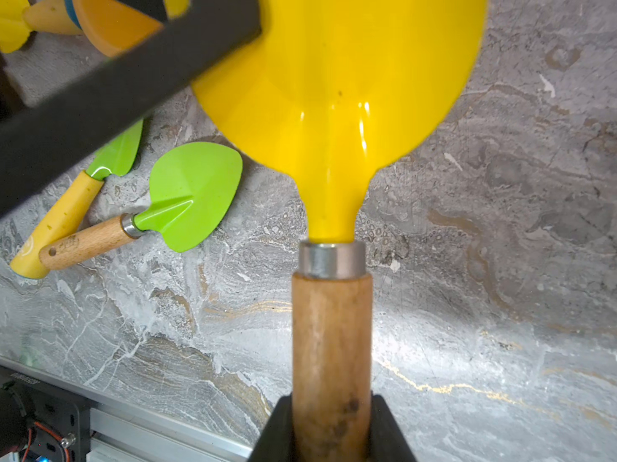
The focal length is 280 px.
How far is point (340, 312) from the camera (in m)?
0.07
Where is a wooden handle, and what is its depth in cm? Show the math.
Location: (330, 304)
Opposite edges: (292, 389), (370, 389)
Size in the image = 370 − 292 = 78 px
Actual size ≈ 1.9 cm
Depth = focal length × actual size / size in the image = 280 × 1.9 / 78 = 6.8 cm
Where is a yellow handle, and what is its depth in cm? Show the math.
Location: (60, 222)
Opposite edges: (23, 275), (93, 178)
Size in the image = √((93 − 23)² + (275 − 178)²) = 120 px
Actual size ≈ 9.7 cm
Depth = focal length × actual size / size in the image = 280 × 9.7 / 120 = 22.6 cm
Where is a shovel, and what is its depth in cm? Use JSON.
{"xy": [195, 174], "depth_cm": 21.5}
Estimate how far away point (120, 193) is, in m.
0.25
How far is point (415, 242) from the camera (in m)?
0.17
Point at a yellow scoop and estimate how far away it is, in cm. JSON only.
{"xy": [345, 85], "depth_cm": 6.8}
